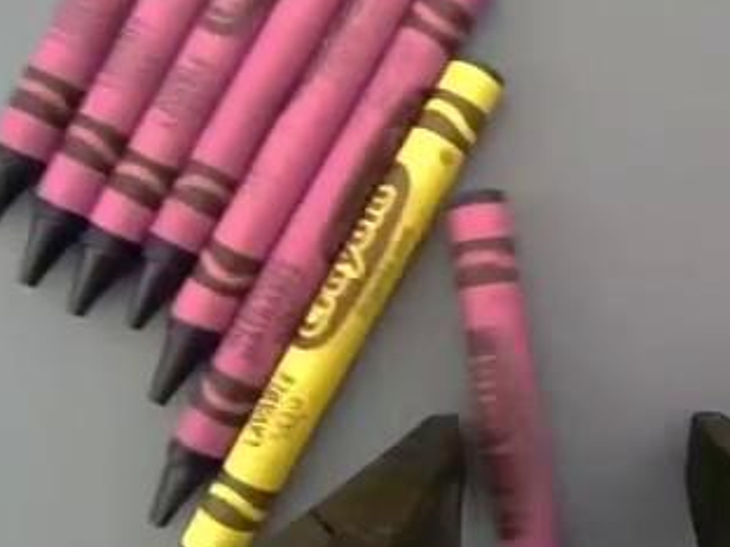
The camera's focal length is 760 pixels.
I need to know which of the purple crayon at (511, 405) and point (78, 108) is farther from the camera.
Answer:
Point (78, 108)
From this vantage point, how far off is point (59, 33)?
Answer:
Roughly 12.2cm
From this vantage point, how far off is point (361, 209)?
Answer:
Roughly 11.1cm
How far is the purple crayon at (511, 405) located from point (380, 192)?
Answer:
Roughly 3.5cm
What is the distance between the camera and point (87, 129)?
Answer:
Roughly 11.9cm
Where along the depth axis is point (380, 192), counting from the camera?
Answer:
Roughly 11.0cm
